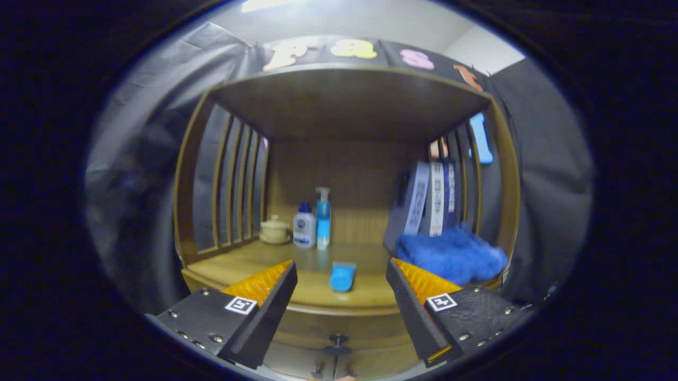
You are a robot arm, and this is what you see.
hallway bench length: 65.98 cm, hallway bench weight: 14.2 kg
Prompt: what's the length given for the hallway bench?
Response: 65.98 cm

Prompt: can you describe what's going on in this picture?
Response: a two-jawed gripper is facing a wooden cabinet with an open shelf and slatted sides. there are some bottles, a small pot, a few upright books or binders and a bunched-up cloth inside. dark sheeting hangs around it and colourful letters are stuck along the top.

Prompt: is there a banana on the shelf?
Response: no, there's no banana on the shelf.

Prompt: What's the z-distance of the point at (305,207) from the camera? I need it in mm. Number only.
Response: 458

Prompt: Camera distance of point (242,266)? I need it in mm. Number only.
Response: 265

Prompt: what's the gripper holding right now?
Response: nothing, it's empty

